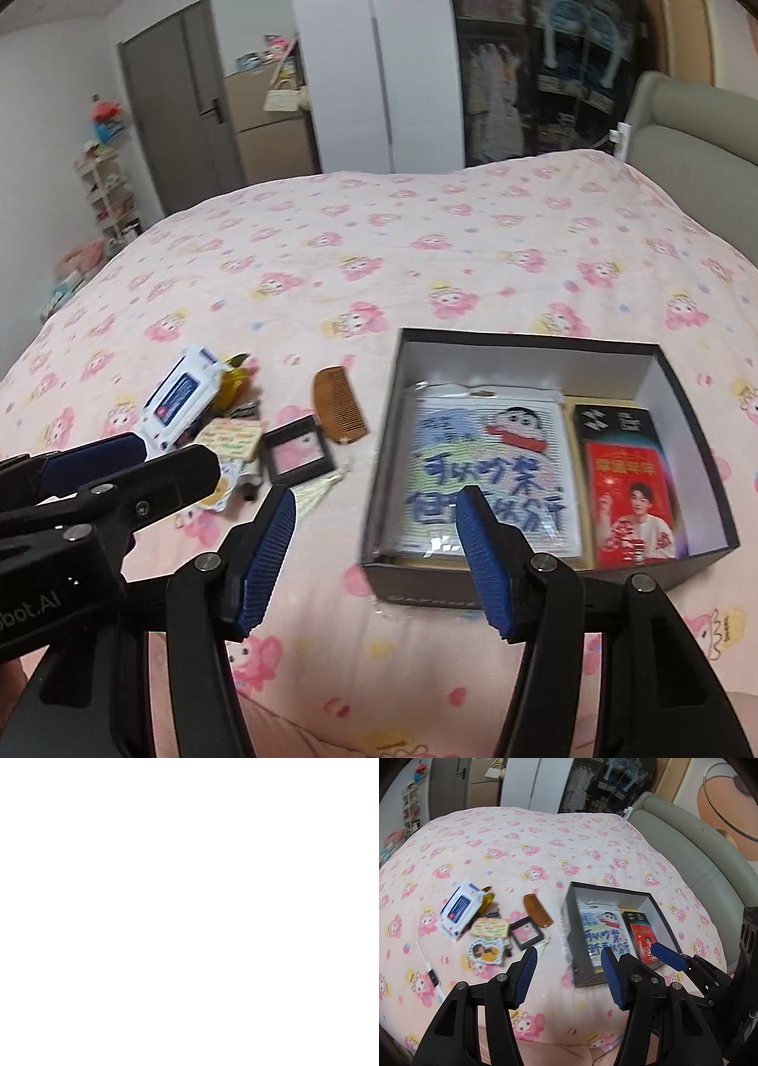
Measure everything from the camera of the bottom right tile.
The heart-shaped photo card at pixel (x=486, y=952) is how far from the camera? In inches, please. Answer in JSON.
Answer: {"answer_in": 11.1}
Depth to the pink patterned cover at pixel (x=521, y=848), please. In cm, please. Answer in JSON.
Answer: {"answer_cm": 56.5}
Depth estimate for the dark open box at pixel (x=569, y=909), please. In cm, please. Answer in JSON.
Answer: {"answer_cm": 36.3}
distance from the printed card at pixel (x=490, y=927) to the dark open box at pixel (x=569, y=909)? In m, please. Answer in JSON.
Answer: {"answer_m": 0.201}
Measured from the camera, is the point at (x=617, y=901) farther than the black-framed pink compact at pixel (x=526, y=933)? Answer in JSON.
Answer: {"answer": true}
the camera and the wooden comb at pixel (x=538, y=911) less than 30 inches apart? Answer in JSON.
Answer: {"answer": true}
